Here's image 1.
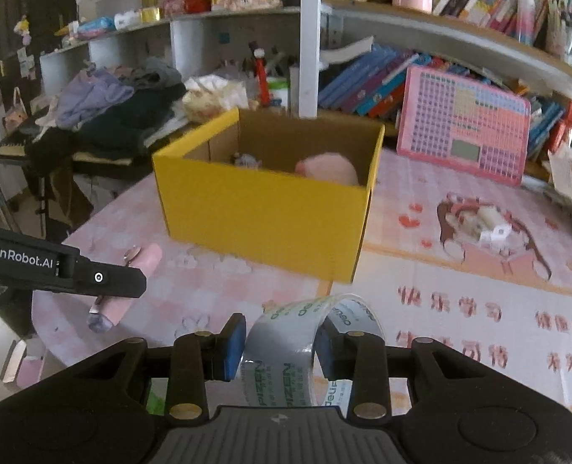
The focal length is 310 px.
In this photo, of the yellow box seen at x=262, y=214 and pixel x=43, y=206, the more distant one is pixel x=43, y=206.
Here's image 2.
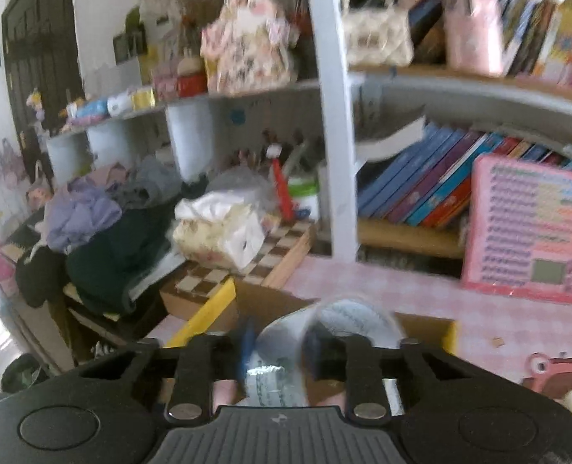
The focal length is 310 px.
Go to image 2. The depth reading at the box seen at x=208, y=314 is 11.9 inches.
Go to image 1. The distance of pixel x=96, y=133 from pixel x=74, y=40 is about 25.3 inches.
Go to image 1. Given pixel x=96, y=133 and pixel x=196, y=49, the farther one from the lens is pixel x=196, y=49.
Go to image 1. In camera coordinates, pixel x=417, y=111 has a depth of 24.4 inches.
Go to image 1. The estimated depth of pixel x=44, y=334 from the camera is 14.9 inches.
